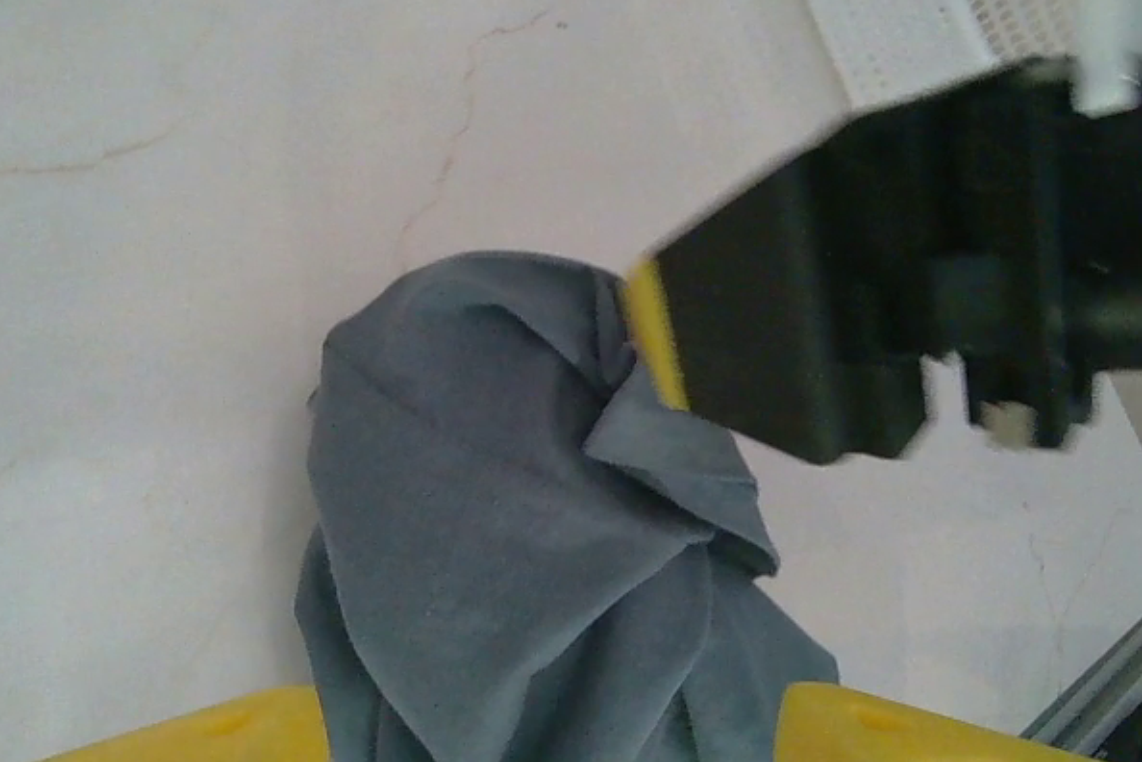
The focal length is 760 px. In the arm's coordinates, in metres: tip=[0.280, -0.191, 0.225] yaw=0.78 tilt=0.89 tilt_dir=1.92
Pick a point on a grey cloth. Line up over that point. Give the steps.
Grey cloth: pixel (552, 659)
Going straight down, the gripper lands at: (283, 714)
Gap right in the image ~ 0.057 m
Gap up in the image ~ 0.015 m
Image right, in the arm's axes = (cos(yaw), sin(yaw)) = (cos(0.78), sin(0.78)) = (0.711, 0.703)
Image up, in the arm's axes = (-sin(yaw), cos(yaw)) = (-0.703, 0.711)
Move = gap right * image right + gap up * image up = 0.057 * (0.711, 0.703) + 0.015 * (-0.703, 0.711) = (0.030, 0.051) m
Goal = tip + move = (0.280, -0.191) + (0.030, 0.051) = (0.310, -0.140) m
Length of the move = sqrt(0.030**2 + 0.051**2) = 0.059 m
Already lined up (within 0.02 m)? 0.059 >= 0.02, so no
